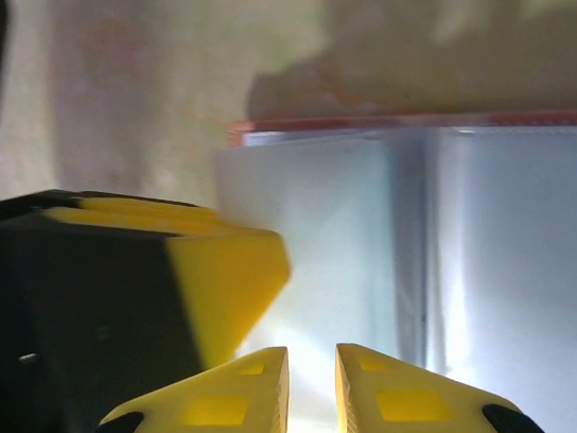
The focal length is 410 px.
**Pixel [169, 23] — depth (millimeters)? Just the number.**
187

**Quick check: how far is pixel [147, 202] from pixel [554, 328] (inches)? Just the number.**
4.8

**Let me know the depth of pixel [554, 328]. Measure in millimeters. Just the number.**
94

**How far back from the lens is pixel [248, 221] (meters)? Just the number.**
0.124

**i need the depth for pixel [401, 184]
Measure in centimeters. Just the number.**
11.2

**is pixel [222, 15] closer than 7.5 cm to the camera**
no

